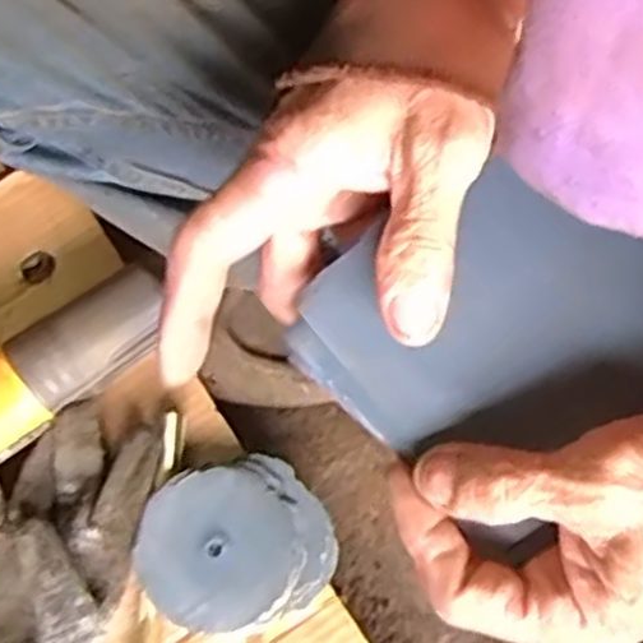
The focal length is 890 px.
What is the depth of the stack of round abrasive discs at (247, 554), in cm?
55.7
